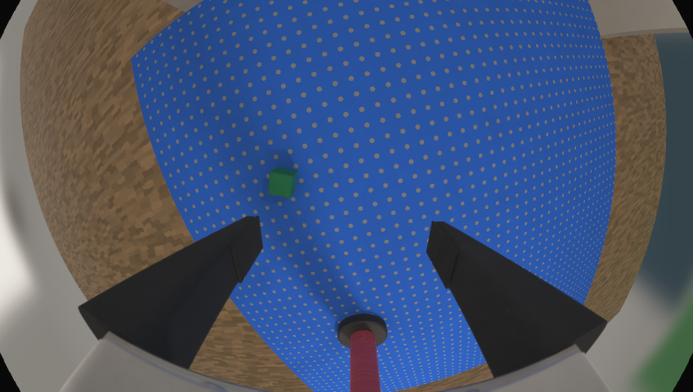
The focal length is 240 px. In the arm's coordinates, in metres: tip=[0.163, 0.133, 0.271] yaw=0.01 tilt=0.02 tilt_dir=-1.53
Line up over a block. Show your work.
Block: at (282, 182)
Going straight down, the gripper lands at: (347, 159)
Offset right in the image ≈ -0.074 m
Offset up in the image ≈ -0.023 m
Image right, in the arm's axes = (cos(yaw), sin(yaw)) = (cos(0.01), sin(0.01)) = (1.000, 0.010)
Image up, in the arm's axes = (-sin(yaw), cos(yaw)) = (-0.010, 1.000)
Move = offset right × image right + offset up × image up = -0.074 × (1.000, 0.010) + (-0.023) × (-0.010, 1.000) = (-0.074, -0.024) m
Target = tip + move = (0.163, 0.133) + (-0.074, -0.024) = (0.089, 0.109) m
Length of the move = √((-0.074)² + (-0.024)²) = 0.078 m
Already lined up (within 0.02 m)? 0.078 ≥ 0.02, so no
